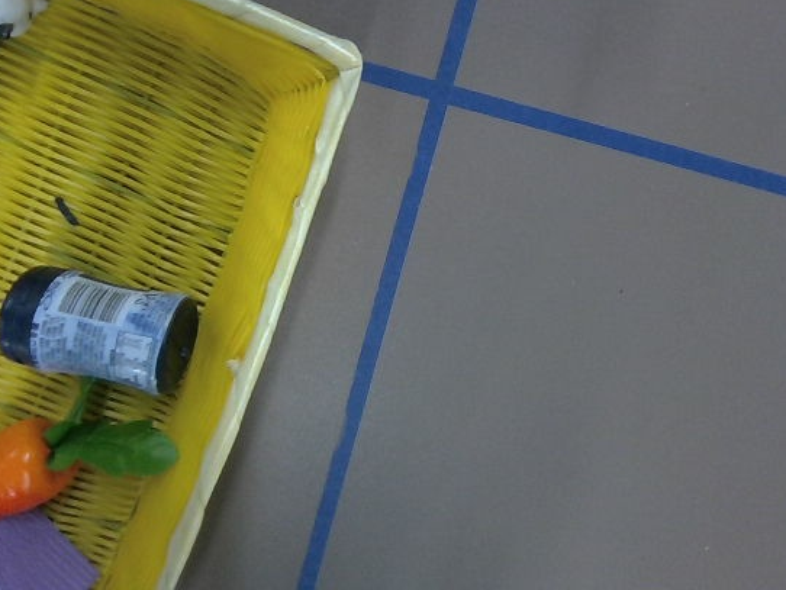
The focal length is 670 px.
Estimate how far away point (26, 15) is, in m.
0.310
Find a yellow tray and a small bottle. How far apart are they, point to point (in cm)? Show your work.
Yellow tray: pixel (164, 103), depth: about 33.5 cm
Small bottle: pixel (64, 321), depth: about 30.8 cm
Gap in the image plane: about 11.2 cm
Depth gap = 33.5 - 30.8 = 2.7 cm
Straight-line distance = sqrt(gap in the image plane^2 + depth gap^2) = sqrt(11.2^2 + 2.7^2) = 11.5 cm
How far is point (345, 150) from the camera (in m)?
0.350
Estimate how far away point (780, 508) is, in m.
0.394
